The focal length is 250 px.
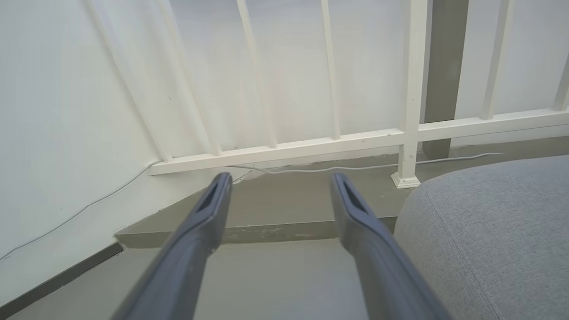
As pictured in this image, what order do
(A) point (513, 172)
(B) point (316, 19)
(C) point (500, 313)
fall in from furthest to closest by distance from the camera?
(B) point (316, 19)
(A) point (513, 172)
(C) point (500, 313)

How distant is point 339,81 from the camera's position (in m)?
0.87

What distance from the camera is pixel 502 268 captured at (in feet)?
0.80

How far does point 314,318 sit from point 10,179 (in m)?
0.87

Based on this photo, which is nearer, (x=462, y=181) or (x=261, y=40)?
(x=462, y=181)

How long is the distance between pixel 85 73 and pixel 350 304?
91.6 centimetres

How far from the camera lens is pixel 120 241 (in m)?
0.82

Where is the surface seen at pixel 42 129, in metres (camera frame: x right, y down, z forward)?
(-0.665, -0.085, 0.611)

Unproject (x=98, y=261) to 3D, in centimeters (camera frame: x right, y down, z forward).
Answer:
(-64.6, 35.2, 79.0)

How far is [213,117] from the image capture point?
3.121ft

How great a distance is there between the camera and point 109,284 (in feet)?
2.33

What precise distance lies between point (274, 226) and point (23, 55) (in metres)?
0.80

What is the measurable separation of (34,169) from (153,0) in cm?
59.9

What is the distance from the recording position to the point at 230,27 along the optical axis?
0.80 metres

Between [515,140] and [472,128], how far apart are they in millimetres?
353

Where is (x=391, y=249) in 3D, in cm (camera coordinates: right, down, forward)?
(3.1, 2.6, 7.2)

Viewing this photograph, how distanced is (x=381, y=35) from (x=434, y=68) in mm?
198

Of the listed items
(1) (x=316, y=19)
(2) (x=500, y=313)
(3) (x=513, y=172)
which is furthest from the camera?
(1) (x=316, y=19)

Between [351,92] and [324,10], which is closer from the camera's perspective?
[324,10]

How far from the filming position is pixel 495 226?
280mm

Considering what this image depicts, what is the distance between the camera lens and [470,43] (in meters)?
0.72

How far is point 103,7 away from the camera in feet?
2.02

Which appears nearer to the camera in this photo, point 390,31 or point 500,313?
point 500,313
